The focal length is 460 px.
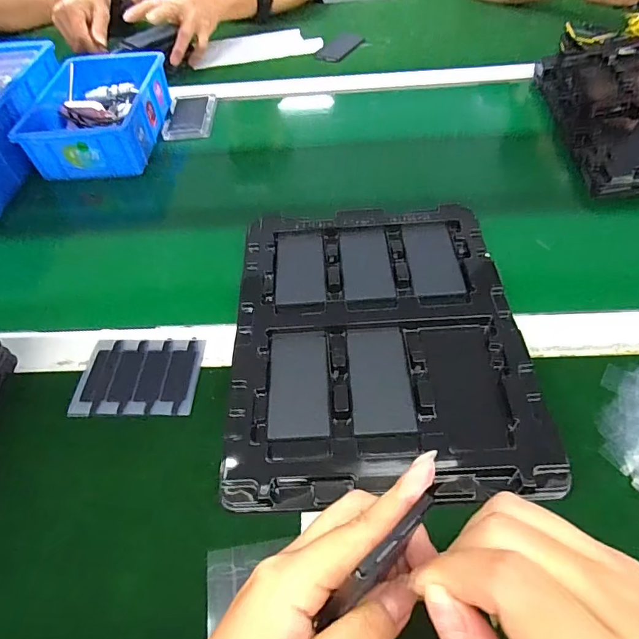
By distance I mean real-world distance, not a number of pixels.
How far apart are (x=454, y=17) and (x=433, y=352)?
657mm

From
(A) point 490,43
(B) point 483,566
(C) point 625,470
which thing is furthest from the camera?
(A) point 490,43

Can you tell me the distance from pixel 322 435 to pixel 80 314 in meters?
0.539

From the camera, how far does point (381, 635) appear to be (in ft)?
0.547

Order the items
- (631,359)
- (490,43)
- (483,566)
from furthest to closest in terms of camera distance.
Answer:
(490,43) > (631,359) > (483,566)

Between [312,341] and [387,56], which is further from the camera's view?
[387,56]

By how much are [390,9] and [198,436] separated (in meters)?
0.758

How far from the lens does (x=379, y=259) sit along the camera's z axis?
407mm

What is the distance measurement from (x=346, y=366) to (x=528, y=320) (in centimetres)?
15.6

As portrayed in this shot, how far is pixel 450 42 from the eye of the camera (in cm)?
70.7

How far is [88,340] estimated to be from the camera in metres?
0.388

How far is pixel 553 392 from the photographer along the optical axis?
33.2 centimetres

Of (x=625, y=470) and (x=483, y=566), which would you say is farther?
(x=625, y=470)

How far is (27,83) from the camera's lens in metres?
0.549

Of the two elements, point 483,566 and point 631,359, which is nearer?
point 483,566

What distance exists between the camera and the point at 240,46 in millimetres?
740

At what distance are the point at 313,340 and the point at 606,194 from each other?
1.138 feet

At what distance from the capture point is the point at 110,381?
356 mm

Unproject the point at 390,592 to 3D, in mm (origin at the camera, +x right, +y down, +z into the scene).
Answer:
(28, 108, 180)

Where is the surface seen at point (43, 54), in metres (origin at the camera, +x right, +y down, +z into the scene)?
(-0.350, -0.336, 0.576)

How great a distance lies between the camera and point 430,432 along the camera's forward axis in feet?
0.999

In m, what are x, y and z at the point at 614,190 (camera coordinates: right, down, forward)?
(0.297, -0.130, 0.458)

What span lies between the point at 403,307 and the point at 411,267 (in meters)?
0.049
